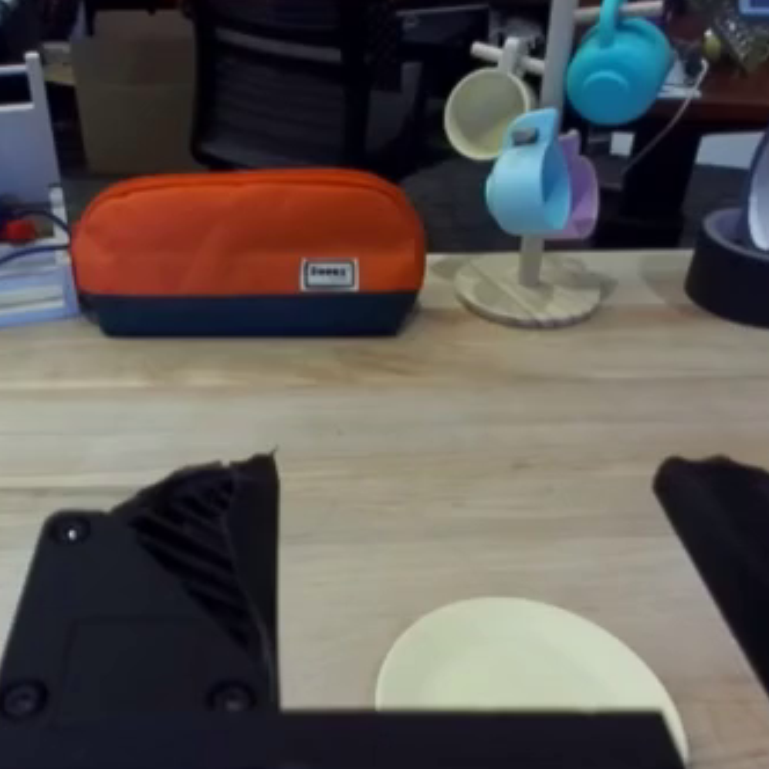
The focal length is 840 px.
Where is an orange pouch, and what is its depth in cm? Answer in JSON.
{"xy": [248, 251], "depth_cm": 54.1}
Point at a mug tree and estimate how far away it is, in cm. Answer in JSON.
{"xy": [559, 59], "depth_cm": 50.6}
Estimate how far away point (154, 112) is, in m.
2.996
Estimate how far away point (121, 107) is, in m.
2.993
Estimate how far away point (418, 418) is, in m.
0.492
